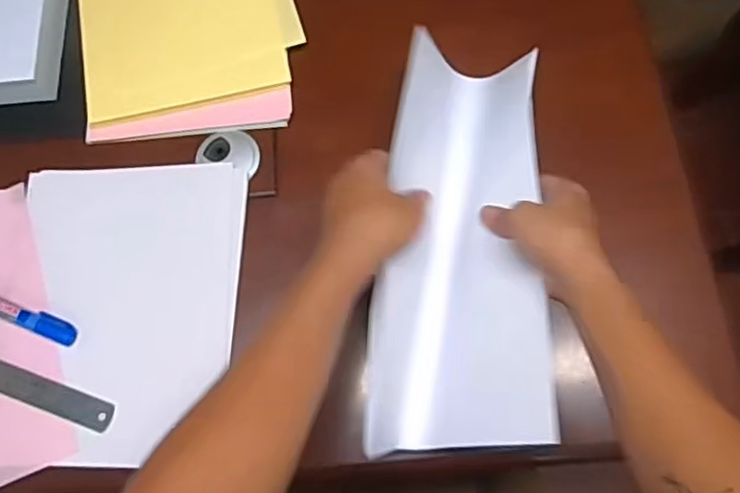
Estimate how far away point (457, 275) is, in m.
0.52
